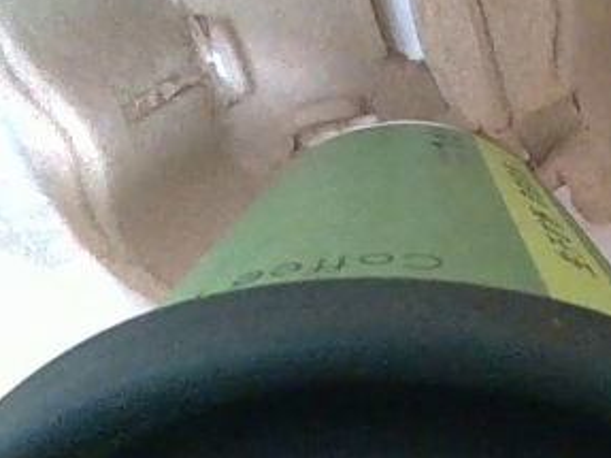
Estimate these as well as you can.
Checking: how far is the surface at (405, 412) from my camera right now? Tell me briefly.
55 millimeters, roughly.
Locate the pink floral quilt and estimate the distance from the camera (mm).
I don't see the pink floral quilt anywhere in the frame.
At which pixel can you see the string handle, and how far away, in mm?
I'd need a view that shows the string handle, and this one doesn't.
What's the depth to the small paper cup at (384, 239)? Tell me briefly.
Close to 80 millimeters.
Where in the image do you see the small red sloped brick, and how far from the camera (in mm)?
I'd need a view that shows the small red sloped brick, and this one doesn't.
